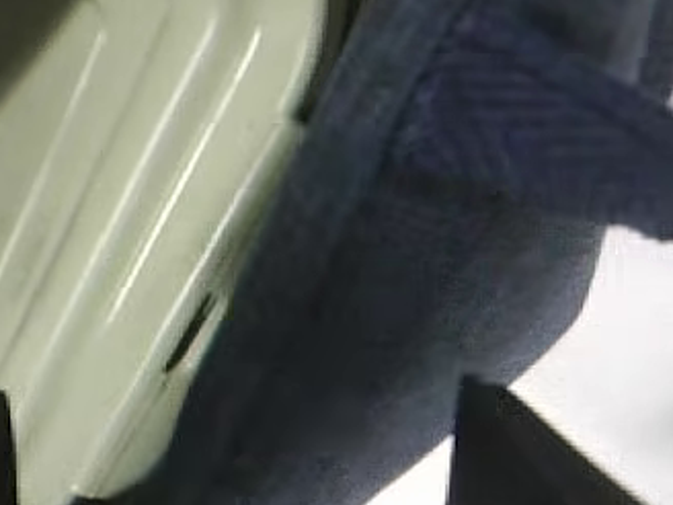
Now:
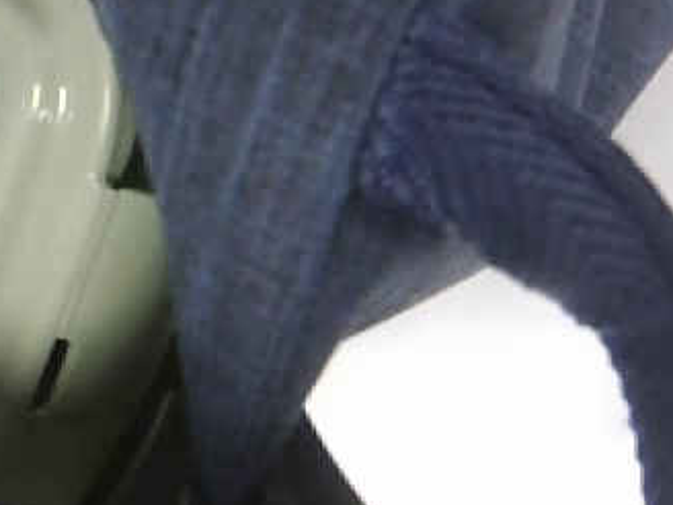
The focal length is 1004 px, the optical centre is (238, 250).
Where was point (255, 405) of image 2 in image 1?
moved
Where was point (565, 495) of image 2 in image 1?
out of view
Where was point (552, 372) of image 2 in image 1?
out of view
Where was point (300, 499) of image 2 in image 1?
on the gripper
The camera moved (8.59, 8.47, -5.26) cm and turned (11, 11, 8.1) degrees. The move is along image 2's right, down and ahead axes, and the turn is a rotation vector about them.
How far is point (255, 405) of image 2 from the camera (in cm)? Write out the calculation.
Match in image 1: it moved, so can't triangulate
Depth by eye ~ 10.2 cm
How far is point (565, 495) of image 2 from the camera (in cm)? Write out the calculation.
Match in image 1: out of view, so can't triangulate
Depth by eye ~ 28.8 cm
